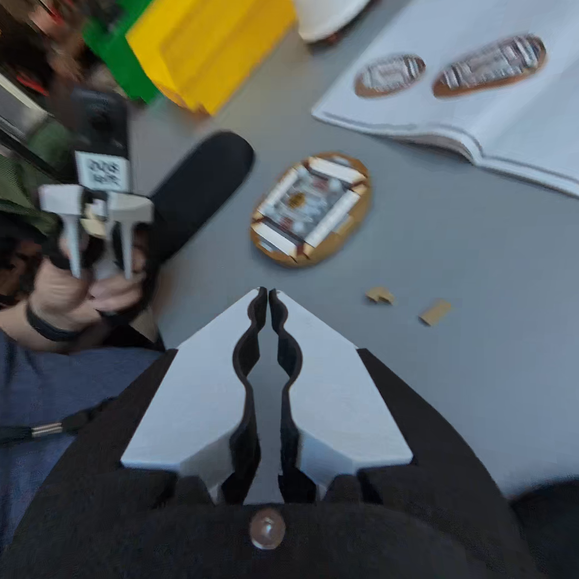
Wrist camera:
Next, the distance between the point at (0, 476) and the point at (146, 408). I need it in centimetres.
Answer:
18.5
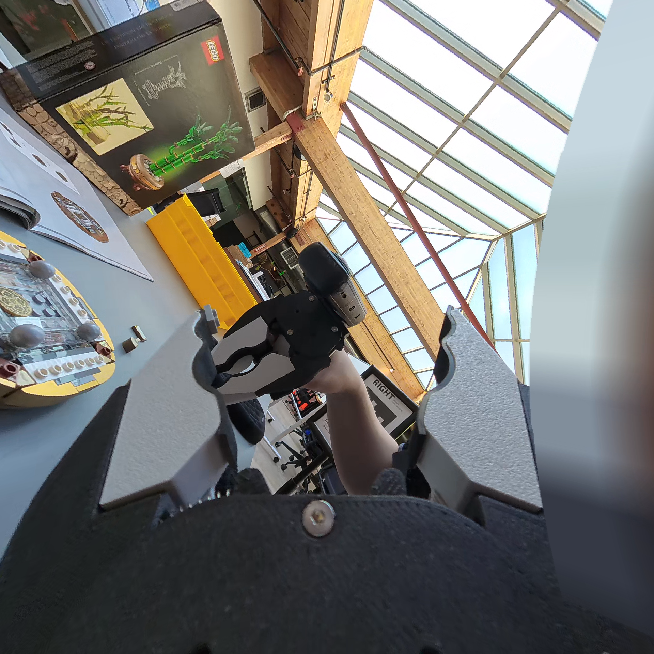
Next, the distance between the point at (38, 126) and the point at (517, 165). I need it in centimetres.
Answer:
606.7
